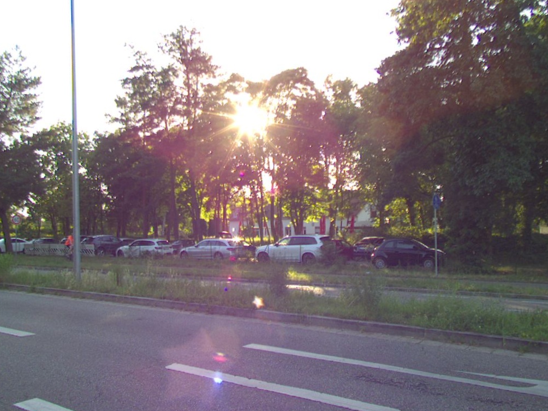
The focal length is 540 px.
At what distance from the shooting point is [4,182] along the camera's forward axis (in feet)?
118

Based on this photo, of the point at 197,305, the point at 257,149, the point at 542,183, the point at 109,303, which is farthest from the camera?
the point at 257,149

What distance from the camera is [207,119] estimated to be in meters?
46.3

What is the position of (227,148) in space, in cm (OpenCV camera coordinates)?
(-385, -451, 4427)

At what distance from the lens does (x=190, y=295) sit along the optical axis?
10.9 metres

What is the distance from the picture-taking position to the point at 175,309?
10348mm

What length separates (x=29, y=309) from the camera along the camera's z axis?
10.5 metres

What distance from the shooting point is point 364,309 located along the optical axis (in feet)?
28.7

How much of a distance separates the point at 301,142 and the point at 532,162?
2455cm

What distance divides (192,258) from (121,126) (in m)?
28.4

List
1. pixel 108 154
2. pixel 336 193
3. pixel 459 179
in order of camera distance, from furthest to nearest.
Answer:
pixel 108 154 → pixel 336 193 → pixel 459 179

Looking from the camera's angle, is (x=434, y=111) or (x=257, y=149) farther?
(x=257, y=149)

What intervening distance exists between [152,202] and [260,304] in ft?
149

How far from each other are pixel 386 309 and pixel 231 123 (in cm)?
4014

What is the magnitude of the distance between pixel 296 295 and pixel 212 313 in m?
1.72

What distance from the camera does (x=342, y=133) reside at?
47729mm

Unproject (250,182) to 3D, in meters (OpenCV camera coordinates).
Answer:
(-1.97, -1.87, 45.12)

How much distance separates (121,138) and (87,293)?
45.1 m

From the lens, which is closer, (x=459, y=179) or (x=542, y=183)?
(x=542, y=183)

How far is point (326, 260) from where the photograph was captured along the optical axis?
92.9 ft

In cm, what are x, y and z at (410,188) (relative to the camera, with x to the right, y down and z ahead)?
(607, -71, 2520)

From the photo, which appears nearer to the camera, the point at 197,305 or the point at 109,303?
the point at 197,305

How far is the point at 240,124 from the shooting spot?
151 ft
